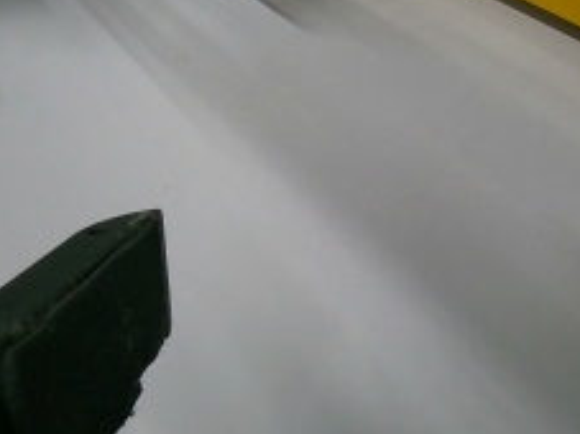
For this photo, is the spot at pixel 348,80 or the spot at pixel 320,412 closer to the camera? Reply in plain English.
The spot at pixel 320,412, it seems.
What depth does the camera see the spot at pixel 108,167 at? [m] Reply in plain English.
Depth: 0.211 metres.
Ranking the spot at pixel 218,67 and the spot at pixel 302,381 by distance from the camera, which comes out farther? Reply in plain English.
The spot at pixel 218,67 is farther.
